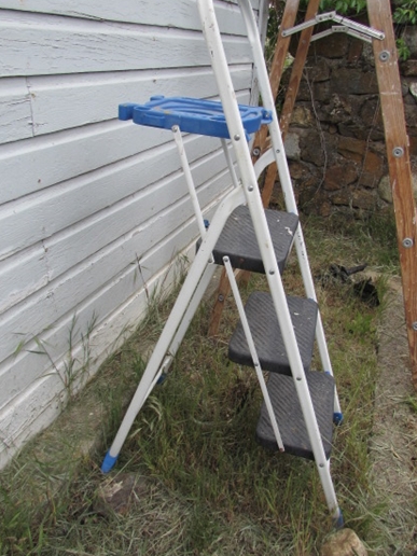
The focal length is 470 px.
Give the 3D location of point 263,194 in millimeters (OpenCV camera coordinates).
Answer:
(278, -423, 2347)

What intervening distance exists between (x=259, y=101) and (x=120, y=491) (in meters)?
2.87

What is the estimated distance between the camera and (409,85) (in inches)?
127

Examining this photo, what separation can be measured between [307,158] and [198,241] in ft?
7.92

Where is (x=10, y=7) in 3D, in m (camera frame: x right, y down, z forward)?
(-0.52, -0.71, 1.21)

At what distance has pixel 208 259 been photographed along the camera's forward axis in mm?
1317

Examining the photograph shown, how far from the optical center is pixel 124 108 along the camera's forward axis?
1.30 m

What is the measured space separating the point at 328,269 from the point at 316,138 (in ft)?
3.91

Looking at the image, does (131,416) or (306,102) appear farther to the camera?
(306,102)

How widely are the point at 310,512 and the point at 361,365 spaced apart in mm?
958

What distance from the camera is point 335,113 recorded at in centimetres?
348

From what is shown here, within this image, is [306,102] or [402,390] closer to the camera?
[402,390]

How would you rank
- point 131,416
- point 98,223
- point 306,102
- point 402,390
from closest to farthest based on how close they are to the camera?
point 131,416
point 98,223
point 402,390
point 306,102

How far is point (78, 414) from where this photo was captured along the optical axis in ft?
6.01

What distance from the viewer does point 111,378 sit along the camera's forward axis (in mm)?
1993

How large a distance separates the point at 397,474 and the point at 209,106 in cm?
150

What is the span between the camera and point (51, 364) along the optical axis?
1.76 metres

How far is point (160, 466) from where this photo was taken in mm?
1635

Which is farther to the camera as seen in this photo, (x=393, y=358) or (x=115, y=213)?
(x=393, y=358)

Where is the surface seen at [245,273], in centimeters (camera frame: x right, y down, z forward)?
(22, -3, 275)

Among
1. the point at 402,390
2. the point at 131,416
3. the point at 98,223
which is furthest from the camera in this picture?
the point at 402,390

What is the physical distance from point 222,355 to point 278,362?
85 cm

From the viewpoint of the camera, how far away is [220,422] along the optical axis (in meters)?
1.77
